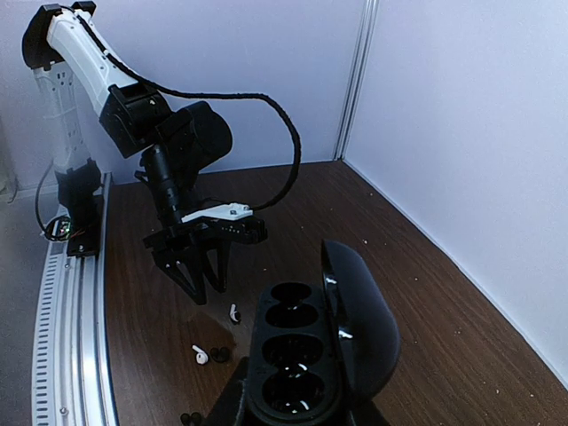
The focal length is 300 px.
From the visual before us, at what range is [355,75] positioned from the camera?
847 millimetres

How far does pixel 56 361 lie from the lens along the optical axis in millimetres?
306

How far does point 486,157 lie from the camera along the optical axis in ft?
1.754

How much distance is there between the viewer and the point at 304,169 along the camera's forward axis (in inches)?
34.50

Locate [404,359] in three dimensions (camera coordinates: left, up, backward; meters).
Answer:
(-0.183, -0.235, -0.413)

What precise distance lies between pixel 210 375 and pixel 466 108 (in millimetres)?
699

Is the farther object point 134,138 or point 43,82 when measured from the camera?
point 43,82

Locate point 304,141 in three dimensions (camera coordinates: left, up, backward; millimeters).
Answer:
(-52, 219, -931)

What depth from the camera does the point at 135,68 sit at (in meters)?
0.591

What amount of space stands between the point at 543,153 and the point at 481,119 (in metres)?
0.158

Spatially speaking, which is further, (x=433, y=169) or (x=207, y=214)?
(x=433, y=169)

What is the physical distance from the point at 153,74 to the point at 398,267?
0.705 meters

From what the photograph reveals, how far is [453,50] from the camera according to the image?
1.801ft

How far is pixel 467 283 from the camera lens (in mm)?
568

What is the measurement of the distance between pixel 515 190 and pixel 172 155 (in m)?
0.608

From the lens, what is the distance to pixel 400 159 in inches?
30.25

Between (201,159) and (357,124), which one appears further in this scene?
(357,124)

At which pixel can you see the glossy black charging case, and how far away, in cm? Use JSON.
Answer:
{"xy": [297, 351], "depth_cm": 7.7}
